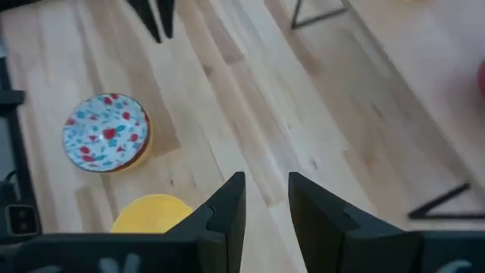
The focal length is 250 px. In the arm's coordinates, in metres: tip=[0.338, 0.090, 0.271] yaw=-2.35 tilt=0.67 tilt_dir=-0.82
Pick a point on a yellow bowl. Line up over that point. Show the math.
Yellow bowl: at (155, 211)
Where the gripper would land: (243, 206)
Offset right in the image ~ -0.128 m
Offset up in the image ~ -0.010 m
Image right, in the arm's axes = (cos(yaw), sin(yaw)) = (cos(-2.35), sin(-2.35)) = (-0.703, -0.711)
Image up, in the arm's axes = (-sin(yaw), cos(yaw)) = (0.711, -0.703)
Move = offset right * image right + offset up * image up = -0.128 * (-0.703, -0.711) + (-0.010) * (0.711, -0.703) = (0.083, 0.098) m
New position = tip + move = (0.338, 0.090) + (0.083, 0.098) = (0.421, 0.188) m
Distance to move = sqrt(0.083**2 + 0.098**2) = 0.128 m
Lined up before moving (within 0.02 m)? 0.128 >= 0.02, so no
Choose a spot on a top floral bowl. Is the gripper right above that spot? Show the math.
Top floral bowl: at (107, 128)
Where the gripper would land: (243, 206)
Offset right in the image ~ -0.221 m
Offset up in the image ~ 0.119 m
Image right, in the arm's axes = (cos(yaw), sin(yaw)) = (cos(-2.35), sin(-2.35)) = (-0.703, -0.711)
Image up, in the arm's axes = (-sin(yaw), cos(yaw)) = (0.711, -0.703)
Move = offset right * image right + offset up * image up = -0.221 * (-0.703, -0.711) + 0.119 * (0.711, -0.703) = (0.240, 0.073) m
New position = tip + move = (0.338, 0.090) + (0.240, 0.073) = (0.578, 0.163) m
Distance to move = sqrt(0.240**2 + 0.073**2) = 0.251 m
Lined up (within 0.02 m)? 0.251 >= 0.02, so no
